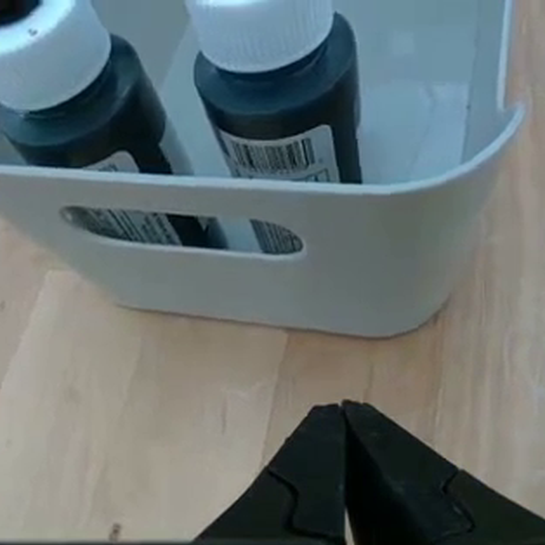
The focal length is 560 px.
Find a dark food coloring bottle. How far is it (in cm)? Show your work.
Position in the image: (276, 80)
Opposite edges: (200, 94), (357, 89)
Apparent size = sqrt((357 - 200)**2 + (94 - 89)**2) = 157 px
Physical size ~ 3.3 cm
Distance from the camera = focal length * physical size / apparent size = 560 * 3.3 / 157 = 11.8 cm
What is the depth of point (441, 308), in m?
0.171
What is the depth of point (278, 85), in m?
0.109
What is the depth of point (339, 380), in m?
0.167
